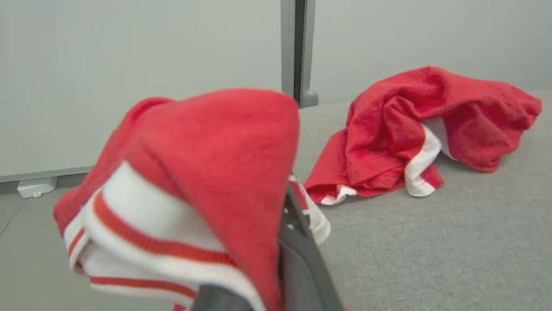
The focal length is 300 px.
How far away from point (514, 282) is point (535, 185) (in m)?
0.12

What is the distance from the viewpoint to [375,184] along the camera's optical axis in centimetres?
28.0

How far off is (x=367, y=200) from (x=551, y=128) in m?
0.27

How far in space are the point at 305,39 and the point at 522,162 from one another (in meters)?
0.49

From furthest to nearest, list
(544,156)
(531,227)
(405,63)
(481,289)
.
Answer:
(405,63)
(544,156)
(531,227)
(481,289)

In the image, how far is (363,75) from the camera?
0.74 m

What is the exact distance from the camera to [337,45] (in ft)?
2.28

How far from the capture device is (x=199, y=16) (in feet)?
2.03

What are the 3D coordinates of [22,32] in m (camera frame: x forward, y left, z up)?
(0.584, 0.504, 0.246)

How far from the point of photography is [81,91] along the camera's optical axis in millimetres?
671

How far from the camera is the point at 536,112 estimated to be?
11.76 inches

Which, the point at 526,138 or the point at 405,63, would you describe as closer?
the point at 526,138

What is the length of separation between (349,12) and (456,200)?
0.51 m

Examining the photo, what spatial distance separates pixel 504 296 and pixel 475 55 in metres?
0.72

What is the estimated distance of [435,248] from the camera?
234mm

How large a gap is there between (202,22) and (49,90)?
0.38 m

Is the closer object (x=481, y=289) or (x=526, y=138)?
(x=481, y=289)

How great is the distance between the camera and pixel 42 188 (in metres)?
0.81

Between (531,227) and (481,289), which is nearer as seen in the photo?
(481,289)

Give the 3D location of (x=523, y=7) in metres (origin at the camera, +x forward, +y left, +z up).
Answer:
(0.681, -0.556, 0.333)

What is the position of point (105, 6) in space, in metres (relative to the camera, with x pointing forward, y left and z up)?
(0.583, 0.329, 0.287)

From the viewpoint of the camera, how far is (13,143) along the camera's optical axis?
2.361 ft

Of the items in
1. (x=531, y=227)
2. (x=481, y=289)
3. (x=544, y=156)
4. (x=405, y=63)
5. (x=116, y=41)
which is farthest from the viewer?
(x=405, y=63)
